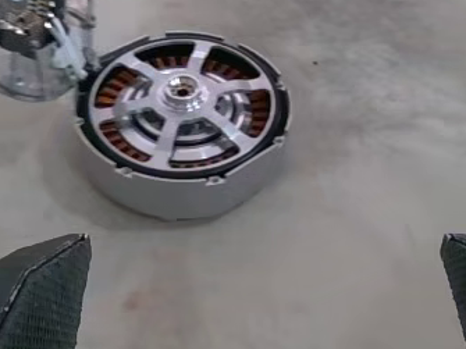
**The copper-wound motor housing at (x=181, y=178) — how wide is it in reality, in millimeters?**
88mm

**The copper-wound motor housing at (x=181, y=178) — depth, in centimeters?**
21.3cm

